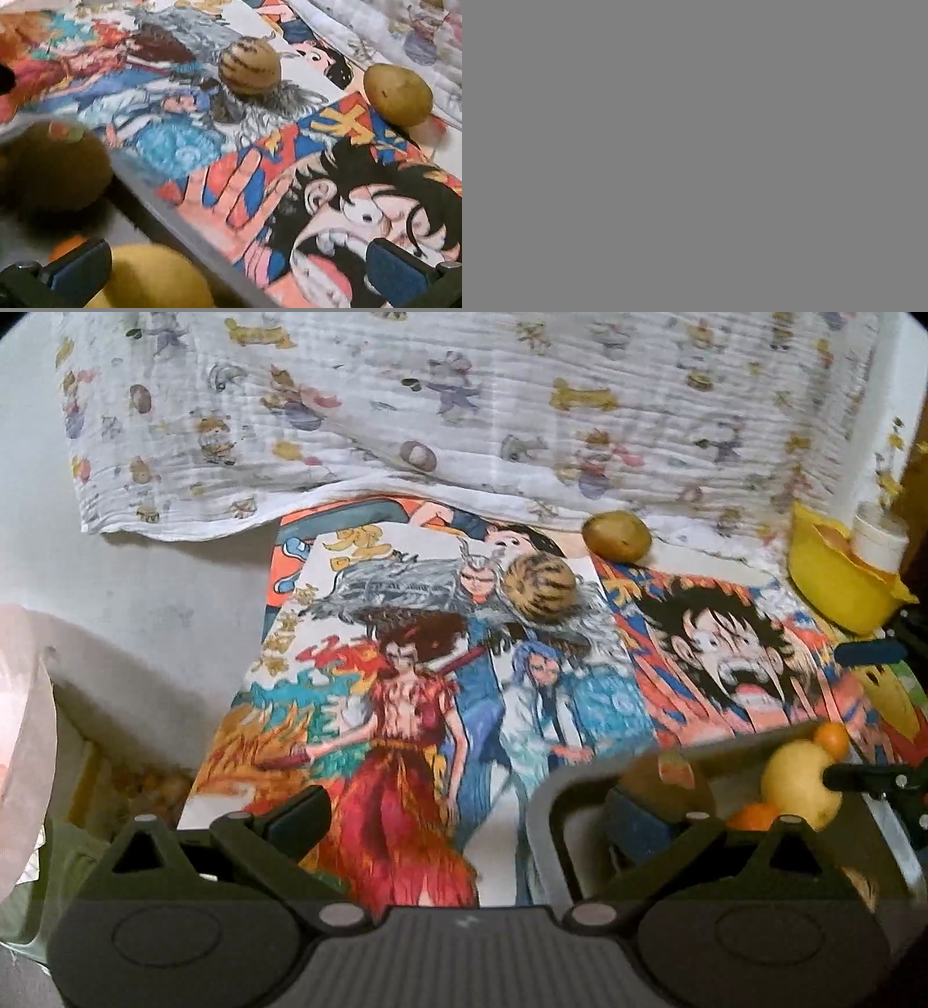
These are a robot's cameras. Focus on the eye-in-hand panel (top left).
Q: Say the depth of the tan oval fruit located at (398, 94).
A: approximately 33.1 centimetres
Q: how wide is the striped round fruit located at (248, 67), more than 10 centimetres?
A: no
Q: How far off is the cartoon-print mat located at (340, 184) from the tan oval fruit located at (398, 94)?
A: approximately 10.6 centimetres
